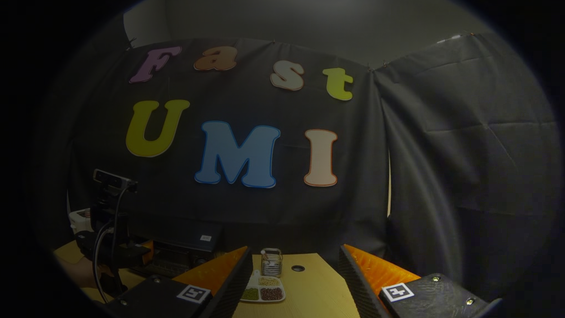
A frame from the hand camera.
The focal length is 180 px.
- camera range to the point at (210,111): 0.737 m
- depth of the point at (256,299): 0.341 m
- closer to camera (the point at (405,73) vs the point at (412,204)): The point at (412,204)
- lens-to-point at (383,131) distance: 0.881 m
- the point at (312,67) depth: 0.950 m
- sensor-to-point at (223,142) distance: 0.716 m
